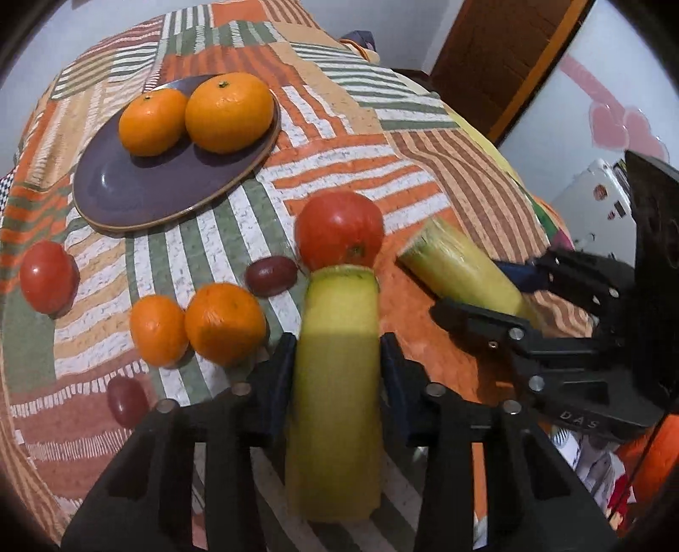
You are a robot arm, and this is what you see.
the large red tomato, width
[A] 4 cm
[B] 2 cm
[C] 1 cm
A
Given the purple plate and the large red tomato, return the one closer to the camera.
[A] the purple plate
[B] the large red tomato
B
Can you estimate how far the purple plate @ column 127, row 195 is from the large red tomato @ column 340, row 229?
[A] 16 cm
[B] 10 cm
A
